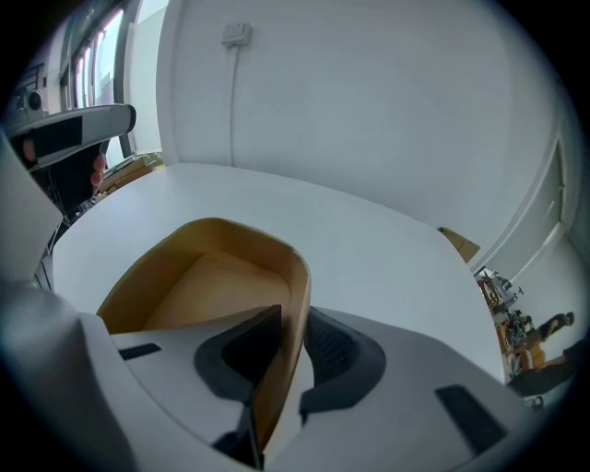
Point 402,290 appears at a camera distance of 0.209 metres.
Point 182,194 lies at roughly 0.318 metres from the camera.
Depth-wise, of point 332,220 and point 265,143, the nearer is point 332,220.
The range from the camera to point 274,107 is 0.373 metres.
The photo places point 299,169 at a depth of 0.497 metres.
The photo places point 400,131 at a depth of 0.339 metres.
Straight-line distance, point 274,107 to point 299,169: 0.240 metres.
